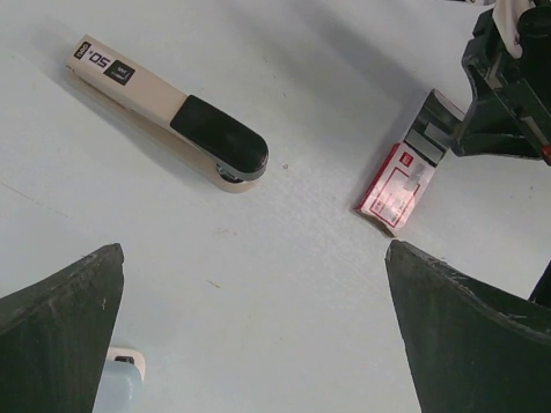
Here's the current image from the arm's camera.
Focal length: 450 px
Prompt: What's the front-to-back distance from the spot at x=21, y=228 to the spot at x=452, y=133, relative to the camera? Roughly is fine.
Response: Roughly 0.09 m

Prompt: How far into the scene is the spot at x=411, y=161, counting from the camera? Roughly is fine.
Response: Roughly 0.37 m

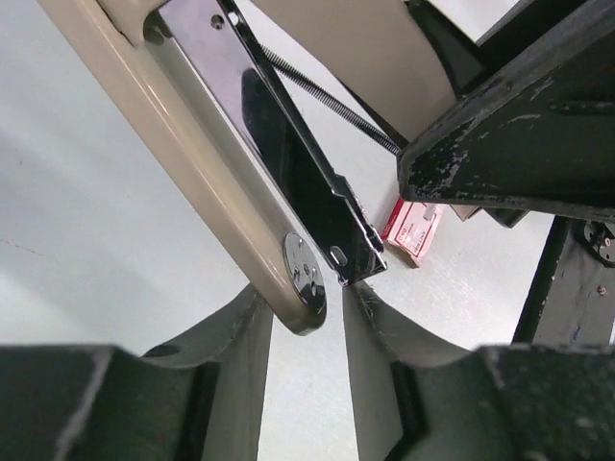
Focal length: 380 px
Prompt: What's the front-to-back distance from the spot at x=553, y=105 to the spot at x=143, y=236, relative to the camera? Roughly is fine.
Response: Roughly 0.13 m

Prompt: How far into the scene is the spot at x=144, y=29, counting from the camera? Roughly is fine.
Response: Roughly 0.09 m

